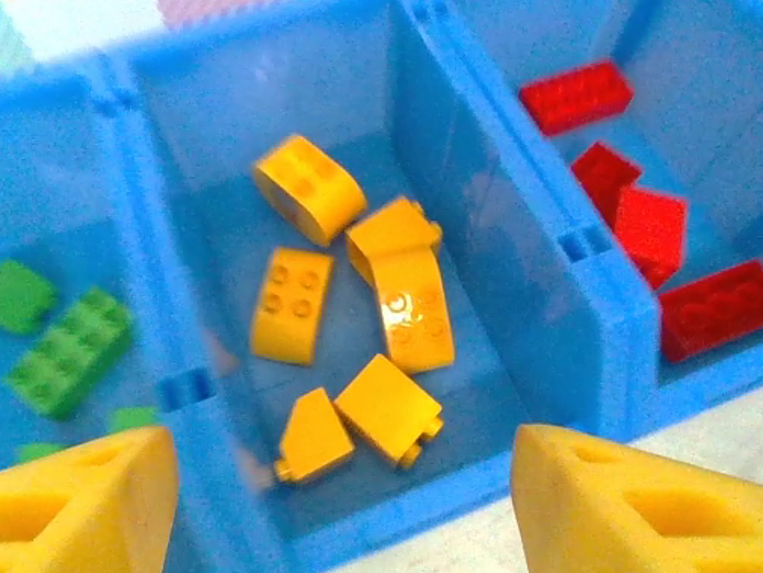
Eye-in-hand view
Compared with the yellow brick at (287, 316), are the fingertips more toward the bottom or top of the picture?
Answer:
Bottom
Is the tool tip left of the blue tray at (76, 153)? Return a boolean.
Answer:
False
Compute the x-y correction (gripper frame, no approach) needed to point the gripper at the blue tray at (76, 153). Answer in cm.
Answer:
left by 13.2; down by 2.2
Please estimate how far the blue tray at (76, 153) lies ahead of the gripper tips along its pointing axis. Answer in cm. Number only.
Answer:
21.9
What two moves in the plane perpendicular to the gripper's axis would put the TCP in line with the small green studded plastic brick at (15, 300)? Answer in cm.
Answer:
left by 17.0; down by 9.5
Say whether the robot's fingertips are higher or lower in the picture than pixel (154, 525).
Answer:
Higher
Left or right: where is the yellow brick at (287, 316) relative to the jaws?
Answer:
left
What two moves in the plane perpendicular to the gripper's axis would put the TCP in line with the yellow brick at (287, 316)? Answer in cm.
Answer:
left by 2.6; down by 9.8
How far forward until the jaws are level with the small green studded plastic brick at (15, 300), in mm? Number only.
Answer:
197
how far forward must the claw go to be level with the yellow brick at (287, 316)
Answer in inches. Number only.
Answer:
7.3
